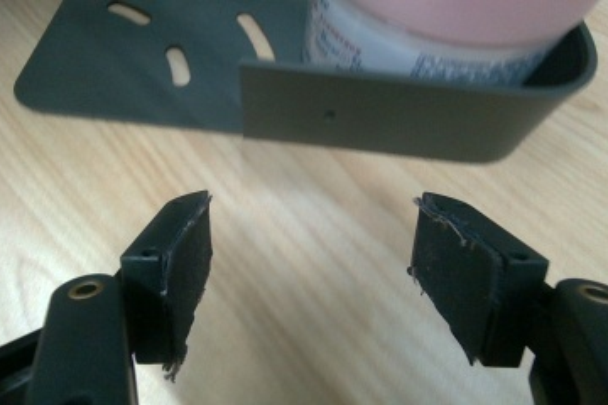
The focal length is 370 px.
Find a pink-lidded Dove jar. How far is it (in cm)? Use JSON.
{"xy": [466, 41], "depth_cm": 10.7}
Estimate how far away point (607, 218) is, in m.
0.142
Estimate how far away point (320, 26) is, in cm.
13.5
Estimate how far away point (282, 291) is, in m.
0.124
